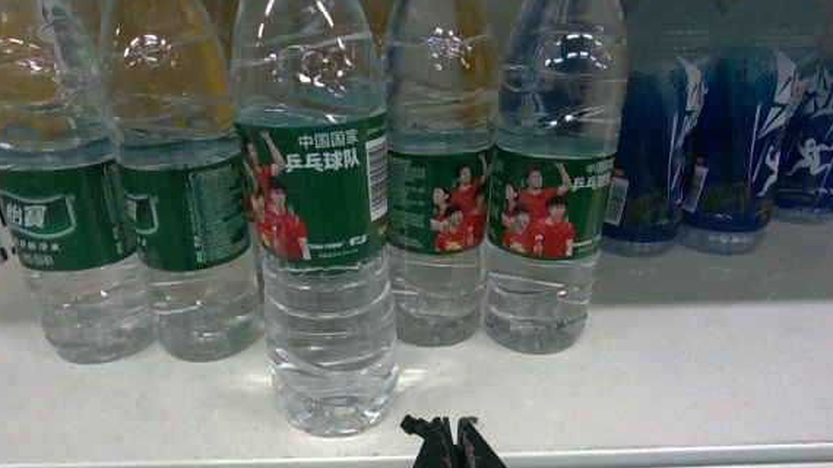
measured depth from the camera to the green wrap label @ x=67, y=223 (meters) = 0.293
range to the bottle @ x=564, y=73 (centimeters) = 27.1
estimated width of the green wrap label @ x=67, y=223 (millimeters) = 59
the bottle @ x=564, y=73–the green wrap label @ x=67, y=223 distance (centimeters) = 25.5
